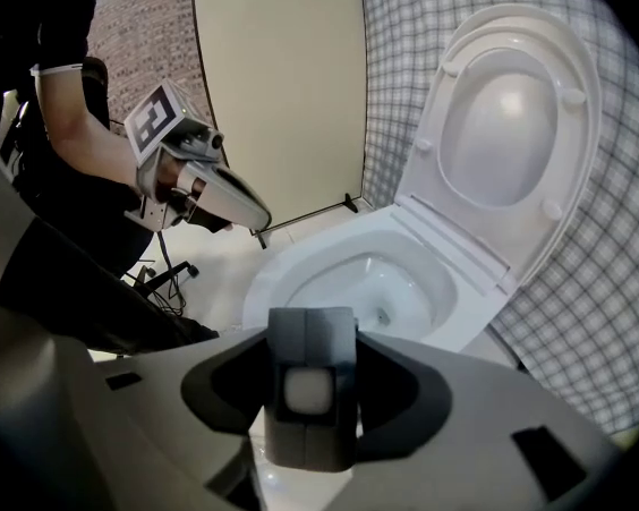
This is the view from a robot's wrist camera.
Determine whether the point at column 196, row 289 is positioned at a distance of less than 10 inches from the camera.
Nope
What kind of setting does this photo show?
It shows a bathroom-like area with a toilet, a pale floor and a checked wall covering.
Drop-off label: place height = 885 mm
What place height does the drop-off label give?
The label gives a place height of 885 mm.
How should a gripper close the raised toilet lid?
Hold it near its free edge and lower it slowly on its hinge so it doesn't slam.
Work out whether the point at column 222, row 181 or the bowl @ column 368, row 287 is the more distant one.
The farther one is the bowl @ column 368, row 287.
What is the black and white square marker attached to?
The hand-held device on the person's arm
